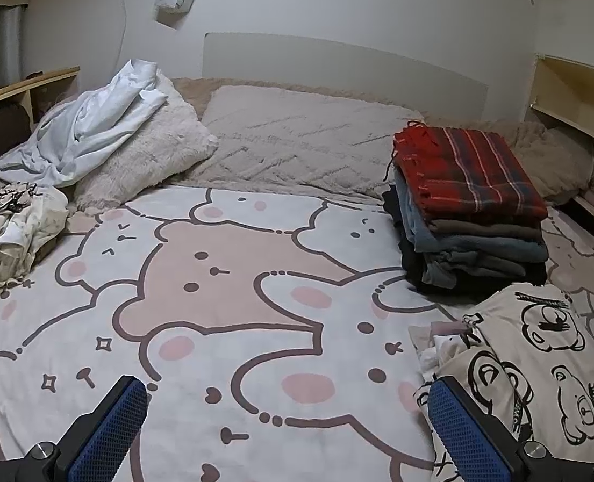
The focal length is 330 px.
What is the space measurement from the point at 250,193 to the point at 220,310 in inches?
15.35

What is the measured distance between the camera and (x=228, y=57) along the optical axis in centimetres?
107.8

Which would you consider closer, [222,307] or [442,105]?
[222,307]

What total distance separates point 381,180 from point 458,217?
1.129 feet

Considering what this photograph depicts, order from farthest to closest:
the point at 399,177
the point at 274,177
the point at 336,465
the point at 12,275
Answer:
the point at 274,177 → the point at 399,177 → the point at 12,275 → the point at 336,465

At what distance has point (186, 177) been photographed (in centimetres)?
80.4

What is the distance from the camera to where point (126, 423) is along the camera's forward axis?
0.083 m

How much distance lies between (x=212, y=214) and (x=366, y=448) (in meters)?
0.542

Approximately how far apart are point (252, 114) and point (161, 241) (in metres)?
0.466

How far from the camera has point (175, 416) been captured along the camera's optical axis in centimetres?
30.4

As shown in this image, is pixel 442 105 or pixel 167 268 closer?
pixel 167 268

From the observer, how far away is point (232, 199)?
755 mm

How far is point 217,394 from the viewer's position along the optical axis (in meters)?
0.339

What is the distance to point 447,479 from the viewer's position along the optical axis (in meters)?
0.213

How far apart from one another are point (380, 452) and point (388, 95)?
3.957ft

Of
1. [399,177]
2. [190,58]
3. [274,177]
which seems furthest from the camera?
[190,58]

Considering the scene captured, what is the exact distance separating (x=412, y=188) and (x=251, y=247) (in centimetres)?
30.0

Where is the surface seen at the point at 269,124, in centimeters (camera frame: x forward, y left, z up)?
(85.5, 7.3, 31.6)

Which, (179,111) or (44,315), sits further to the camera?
(179,111)

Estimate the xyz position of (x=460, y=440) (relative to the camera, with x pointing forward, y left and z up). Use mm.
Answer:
(77, -50, -58)

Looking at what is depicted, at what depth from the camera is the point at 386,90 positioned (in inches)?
45.49

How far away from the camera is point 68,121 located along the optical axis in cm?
66.2

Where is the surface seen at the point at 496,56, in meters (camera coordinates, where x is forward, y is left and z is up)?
(1.057, -0.834, 0.814)
